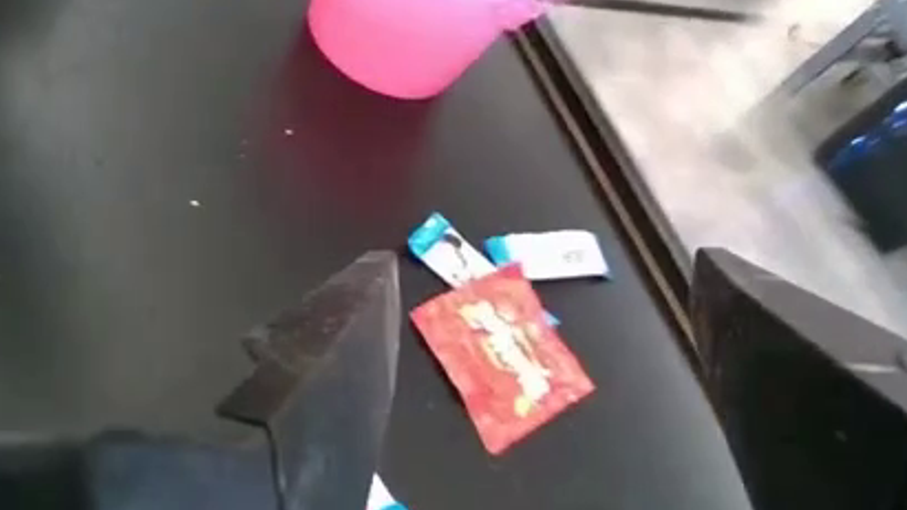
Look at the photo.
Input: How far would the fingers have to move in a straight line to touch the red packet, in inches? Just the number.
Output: 11
